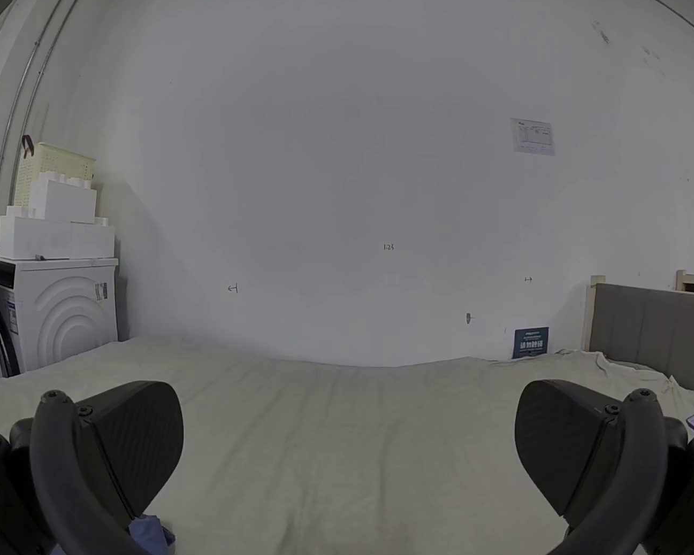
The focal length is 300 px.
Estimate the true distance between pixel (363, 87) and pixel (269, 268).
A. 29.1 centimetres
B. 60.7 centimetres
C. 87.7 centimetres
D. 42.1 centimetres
C. 87.7 centimetres
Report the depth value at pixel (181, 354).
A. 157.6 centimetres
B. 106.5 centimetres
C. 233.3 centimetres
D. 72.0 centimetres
B. 106.5 centimetres
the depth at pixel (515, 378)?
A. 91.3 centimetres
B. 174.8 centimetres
A. 91.3 centimetres
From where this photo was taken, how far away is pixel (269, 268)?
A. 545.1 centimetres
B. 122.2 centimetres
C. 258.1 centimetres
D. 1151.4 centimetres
B. 122.2 centimetres
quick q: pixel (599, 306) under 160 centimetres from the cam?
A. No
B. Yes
B. Yes
